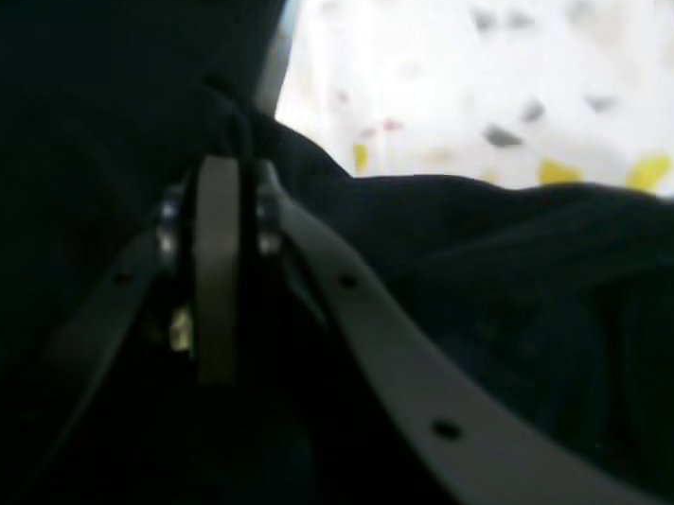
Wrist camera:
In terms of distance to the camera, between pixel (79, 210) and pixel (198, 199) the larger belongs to pixel (79, 210).
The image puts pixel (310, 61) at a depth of 7 in.
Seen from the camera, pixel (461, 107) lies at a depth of 7 in.
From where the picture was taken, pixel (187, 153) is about 6 in away.
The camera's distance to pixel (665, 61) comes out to 7 in.
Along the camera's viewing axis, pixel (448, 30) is 7 in out.
